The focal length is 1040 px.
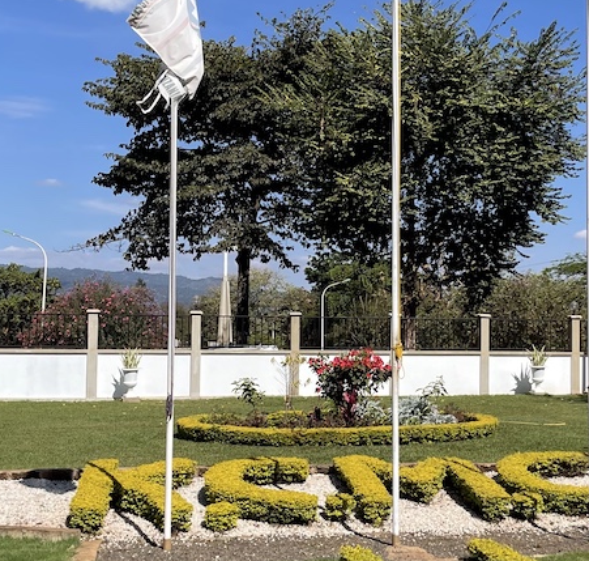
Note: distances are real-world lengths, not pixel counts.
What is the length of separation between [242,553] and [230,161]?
84.6ft

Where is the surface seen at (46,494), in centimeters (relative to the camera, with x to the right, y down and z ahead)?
(-270, 233, 1178)

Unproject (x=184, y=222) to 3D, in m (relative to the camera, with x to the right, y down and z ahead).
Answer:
(-3.69, -1.96, 35.50)

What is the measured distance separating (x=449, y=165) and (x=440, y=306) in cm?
937

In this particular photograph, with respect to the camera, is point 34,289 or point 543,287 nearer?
point 543,287

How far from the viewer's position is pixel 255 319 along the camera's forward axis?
28.0m

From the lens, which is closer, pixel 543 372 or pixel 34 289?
pixel 543 372

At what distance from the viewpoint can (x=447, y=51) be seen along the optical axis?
29592 millimetres

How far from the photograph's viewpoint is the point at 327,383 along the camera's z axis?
1693 centimetres

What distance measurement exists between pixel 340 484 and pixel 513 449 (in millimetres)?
4120

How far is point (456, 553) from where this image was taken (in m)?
9.33

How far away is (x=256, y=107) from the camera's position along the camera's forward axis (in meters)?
35.0

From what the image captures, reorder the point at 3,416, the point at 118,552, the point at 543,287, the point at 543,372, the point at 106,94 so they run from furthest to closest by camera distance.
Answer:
the point at 543,287
the point at 106,94
the point at 543,372
the point at 3,416
the point at 118,552

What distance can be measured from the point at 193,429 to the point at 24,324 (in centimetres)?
1239

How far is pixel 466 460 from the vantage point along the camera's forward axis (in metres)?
13.3

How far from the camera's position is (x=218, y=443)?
16.1 m

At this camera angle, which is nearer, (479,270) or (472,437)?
(472,437)

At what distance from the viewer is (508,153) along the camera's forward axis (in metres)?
29.8

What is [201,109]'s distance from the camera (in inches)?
1390

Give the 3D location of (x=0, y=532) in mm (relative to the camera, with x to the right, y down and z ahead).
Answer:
(-2666, 2283, 9879)

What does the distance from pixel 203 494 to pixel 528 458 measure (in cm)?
405

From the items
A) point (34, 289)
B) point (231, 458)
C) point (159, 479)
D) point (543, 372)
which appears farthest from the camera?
point (34, 289)

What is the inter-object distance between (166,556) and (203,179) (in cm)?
2593
